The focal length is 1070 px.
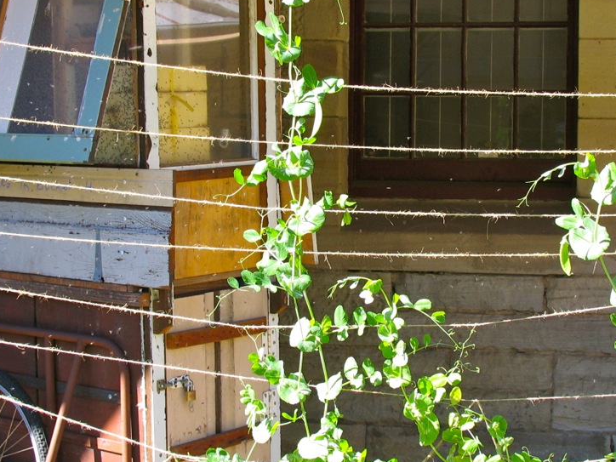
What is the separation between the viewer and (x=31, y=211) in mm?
3962

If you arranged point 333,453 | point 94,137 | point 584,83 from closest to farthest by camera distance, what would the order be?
point 333,453 → point 94,137 → point 584,83

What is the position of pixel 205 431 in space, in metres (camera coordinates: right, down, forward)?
(-0.38, 0.75, 3.99)

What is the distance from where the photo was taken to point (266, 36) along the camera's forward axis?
93.5 inches

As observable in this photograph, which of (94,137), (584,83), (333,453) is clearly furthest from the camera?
(584,83)

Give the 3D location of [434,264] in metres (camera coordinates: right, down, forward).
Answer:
(0.63, 0.17, 5.35)

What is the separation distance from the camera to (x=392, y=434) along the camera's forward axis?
5516 mm

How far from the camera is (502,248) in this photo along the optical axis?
17.3 feet

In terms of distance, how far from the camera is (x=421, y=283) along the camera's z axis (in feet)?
17.7

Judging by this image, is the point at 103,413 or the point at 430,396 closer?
the point at 430,396

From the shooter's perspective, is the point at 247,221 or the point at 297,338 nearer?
the point at 297,338

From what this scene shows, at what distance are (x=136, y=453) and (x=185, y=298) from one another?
23.2 inches

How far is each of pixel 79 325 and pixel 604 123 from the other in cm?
278

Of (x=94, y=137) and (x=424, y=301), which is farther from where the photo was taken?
(x=94, y=137)

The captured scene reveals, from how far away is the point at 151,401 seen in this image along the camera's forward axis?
377 centimetres

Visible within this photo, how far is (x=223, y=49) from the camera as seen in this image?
3992 mm

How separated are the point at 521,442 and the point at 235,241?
219 cm

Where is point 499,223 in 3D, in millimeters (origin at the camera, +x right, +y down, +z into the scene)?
(962, -39, 5377)

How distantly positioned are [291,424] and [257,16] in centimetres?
236

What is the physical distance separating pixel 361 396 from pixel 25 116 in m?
2.42

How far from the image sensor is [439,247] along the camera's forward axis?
531 centimetres

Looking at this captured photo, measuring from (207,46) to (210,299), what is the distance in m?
0.94

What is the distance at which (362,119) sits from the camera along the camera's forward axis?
570cm
